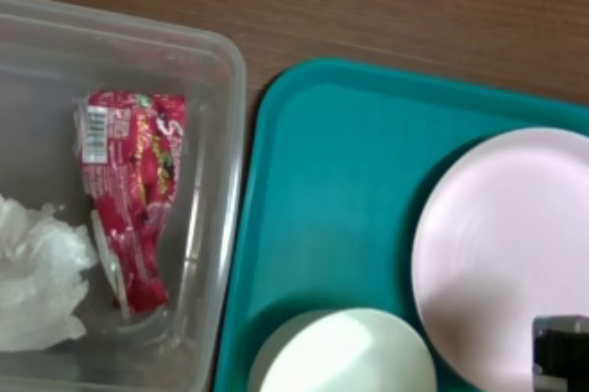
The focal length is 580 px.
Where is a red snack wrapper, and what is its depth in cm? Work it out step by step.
Pixel: (131, 124)
Edge pixels: (131, 93), (131, 312)
Size in pixels = 312 − 93 = 219 px
Real size ≈ 13.0 cm
Depth = focal length × real size ÷ size in pixels = 580 × 13.0 ÷ 219 = 34.4 cm
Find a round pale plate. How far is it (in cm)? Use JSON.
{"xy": [541, 244], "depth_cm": 41.2}
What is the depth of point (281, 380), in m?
0.378
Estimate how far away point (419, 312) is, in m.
0.393
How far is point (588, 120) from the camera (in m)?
0.411
